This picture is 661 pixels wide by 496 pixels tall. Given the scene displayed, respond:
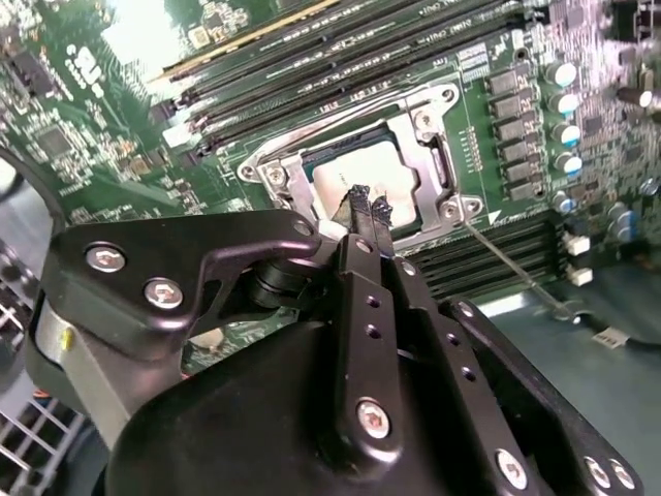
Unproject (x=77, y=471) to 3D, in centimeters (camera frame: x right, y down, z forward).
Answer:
(-15.2, 13.6, 24.5)

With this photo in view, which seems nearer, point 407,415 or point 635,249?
point 407,415

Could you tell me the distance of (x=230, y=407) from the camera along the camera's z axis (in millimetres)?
61

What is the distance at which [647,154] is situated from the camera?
7.38 inches

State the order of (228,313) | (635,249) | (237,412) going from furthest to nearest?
(635,249) → (228,313) → (237,412)

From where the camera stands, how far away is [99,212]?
200 mm

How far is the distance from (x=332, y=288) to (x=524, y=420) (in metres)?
0.05

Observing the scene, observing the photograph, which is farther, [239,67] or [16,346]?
[16,346]

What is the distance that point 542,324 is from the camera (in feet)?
0.69

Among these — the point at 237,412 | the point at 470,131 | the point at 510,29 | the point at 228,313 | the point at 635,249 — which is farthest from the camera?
the point at 635,249

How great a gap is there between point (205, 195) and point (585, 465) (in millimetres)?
173

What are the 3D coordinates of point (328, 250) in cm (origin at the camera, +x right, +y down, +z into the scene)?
(0.0, 0.1, 12.2)

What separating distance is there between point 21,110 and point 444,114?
0.18 m

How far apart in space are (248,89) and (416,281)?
0.11 m

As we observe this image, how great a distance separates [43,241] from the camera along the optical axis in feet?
0.73

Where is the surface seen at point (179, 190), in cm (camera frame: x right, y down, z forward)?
(-7.1, -2.6, 19.4)

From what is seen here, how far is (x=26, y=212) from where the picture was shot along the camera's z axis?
0.21 m

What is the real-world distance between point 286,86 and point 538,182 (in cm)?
12.5

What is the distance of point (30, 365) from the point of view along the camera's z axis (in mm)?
80

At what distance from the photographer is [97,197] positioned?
196 mm

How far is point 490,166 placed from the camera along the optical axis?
18.9 centimetres

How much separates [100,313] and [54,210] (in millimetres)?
150

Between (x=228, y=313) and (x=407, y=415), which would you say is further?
(x=228, y=313)
